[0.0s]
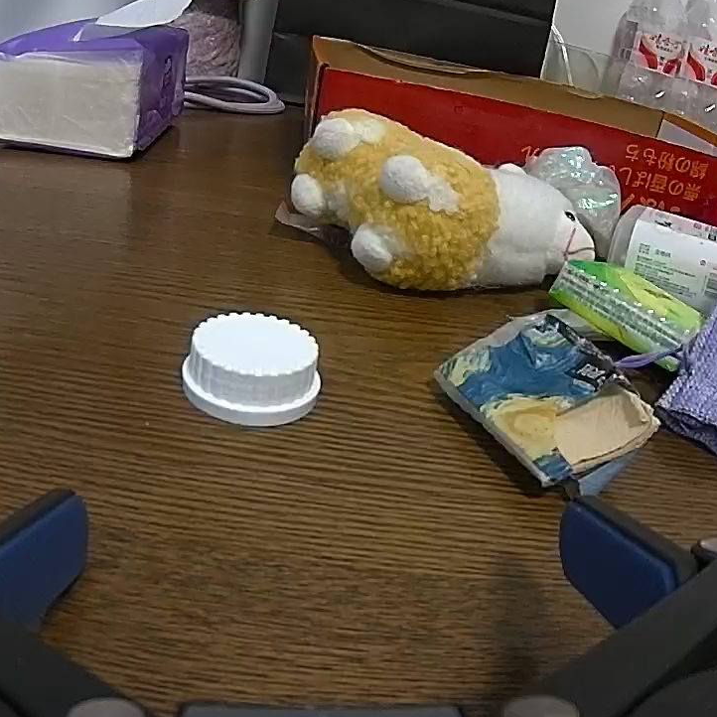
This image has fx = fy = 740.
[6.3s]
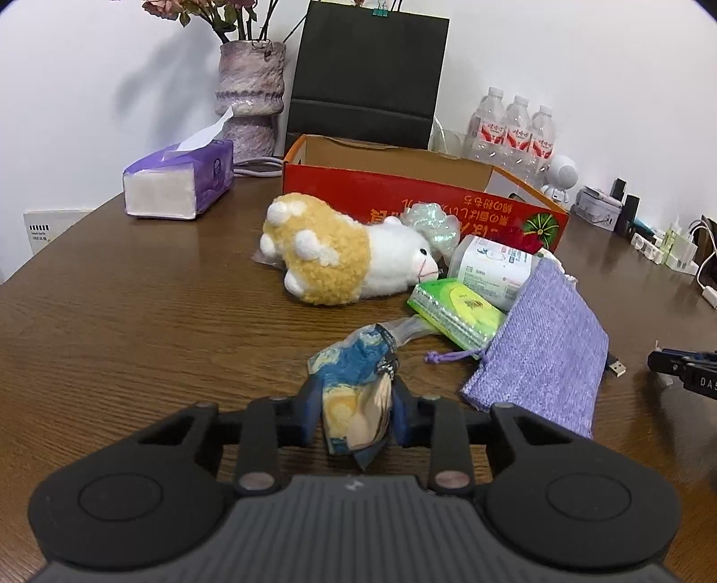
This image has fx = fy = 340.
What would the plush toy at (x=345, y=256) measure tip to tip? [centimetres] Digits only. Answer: 13.1
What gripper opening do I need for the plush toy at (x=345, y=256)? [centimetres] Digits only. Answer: 5.9
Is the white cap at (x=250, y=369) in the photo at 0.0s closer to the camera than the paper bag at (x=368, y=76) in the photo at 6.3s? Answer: yes
